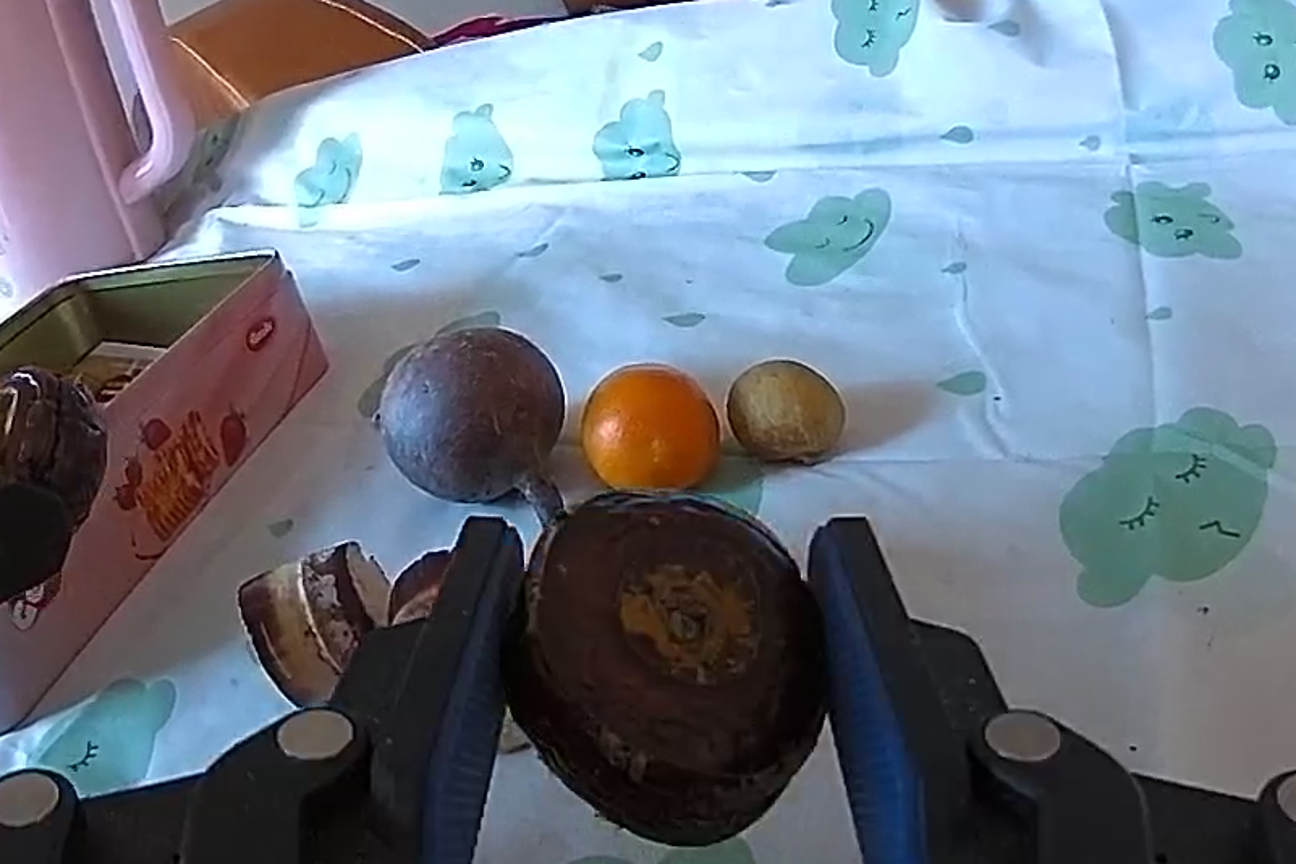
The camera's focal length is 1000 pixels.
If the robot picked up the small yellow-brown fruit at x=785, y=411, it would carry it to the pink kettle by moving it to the left in the frame.
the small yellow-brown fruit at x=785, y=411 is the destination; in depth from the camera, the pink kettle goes closer
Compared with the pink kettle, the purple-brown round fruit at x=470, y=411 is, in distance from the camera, closer.
